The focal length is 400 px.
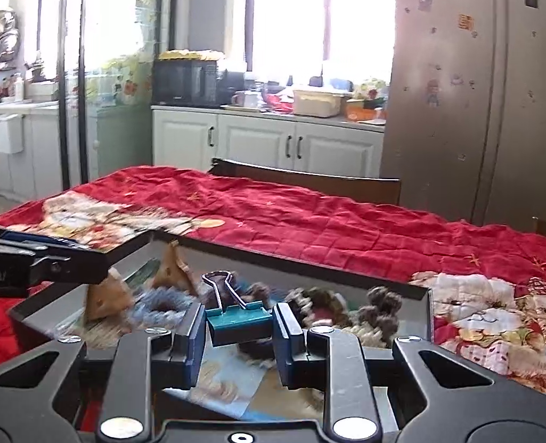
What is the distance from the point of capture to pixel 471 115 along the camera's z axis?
4.237ft

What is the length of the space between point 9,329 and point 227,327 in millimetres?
289

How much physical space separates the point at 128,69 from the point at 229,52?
0.637 metres

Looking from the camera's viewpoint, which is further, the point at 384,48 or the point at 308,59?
the point at 308,59

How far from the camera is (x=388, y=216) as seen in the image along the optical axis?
654mm

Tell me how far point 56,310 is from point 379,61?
217.9 centimetres

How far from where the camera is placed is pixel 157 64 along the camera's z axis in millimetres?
2187

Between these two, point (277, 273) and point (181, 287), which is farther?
point (277, 273)

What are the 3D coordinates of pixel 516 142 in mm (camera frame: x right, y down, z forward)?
(904, -286, 1247)

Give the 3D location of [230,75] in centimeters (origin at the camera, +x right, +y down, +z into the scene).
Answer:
(-23.2, -82.9, 213.6)

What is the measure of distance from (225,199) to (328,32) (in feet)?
6.172

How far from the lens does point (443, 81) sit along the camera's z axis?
4.247 ft

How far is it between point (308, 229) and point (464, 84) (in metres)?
1.069

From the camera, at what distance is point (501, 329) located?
1.189 ft

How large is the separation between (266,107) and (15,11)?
10.145ft

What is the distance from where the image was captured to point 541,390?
0.269 meters

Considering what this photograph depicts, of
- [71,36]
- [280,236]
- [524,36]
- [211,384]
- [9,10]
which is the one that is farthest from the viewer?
[9,10]

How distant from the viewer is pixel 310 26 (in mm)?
2203

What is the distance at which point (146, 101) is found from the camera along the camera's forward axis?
230.8 centimetres

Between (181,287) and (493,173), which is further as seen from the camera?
(493,173)

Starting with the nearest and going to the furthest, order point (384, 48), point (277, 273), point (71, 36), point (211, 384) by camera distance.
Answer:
point (211, 384), point (277, 273), point (71, 36), point (384, 48)

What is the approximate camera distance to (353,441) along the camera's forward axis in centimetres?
5.5

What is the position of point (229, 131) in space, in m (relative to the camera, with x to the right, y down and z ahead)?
(-0.230, -0.481, 2.075)
